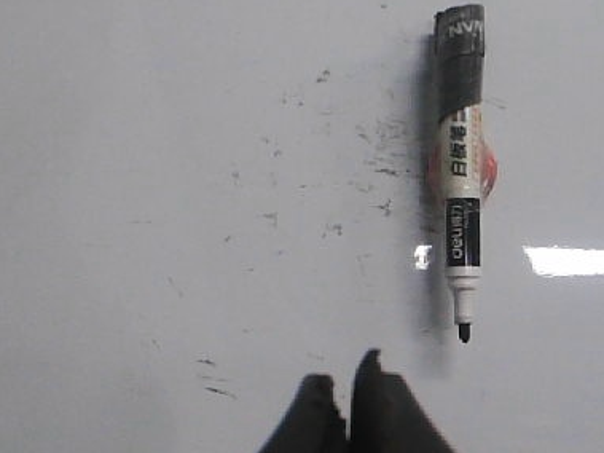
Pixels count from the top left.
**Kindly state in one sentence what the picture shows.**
The picture shows an uncapped whiteboard marker on a smudged, glossy pale surface, with dark gripper tips at the bottom edge.

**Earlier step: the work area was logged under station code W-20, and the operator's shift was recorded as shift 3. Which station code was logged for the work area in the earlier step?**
The station code logged for the work area was W-20.

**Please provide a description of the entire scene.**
A white and black Deli whiteboard marker, uncapped with its dark tip pointing downwards, lies over a rounded red object on a glossy pale surface. The surface bears scattered dark smudges and reflects bright light at the right. The dark tips of a gripper are visible at the bottom edge.

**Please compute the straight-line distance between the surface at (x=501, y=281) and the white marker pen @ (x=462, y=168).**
It's about 2.2 inches.

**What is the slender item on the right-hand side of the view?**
A whiteboard marker pen.

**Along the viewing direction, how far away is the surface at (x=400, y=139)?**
Somewhere near 13.7 inches.

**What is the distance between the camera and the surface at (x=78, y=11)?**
14.4 inches or so.

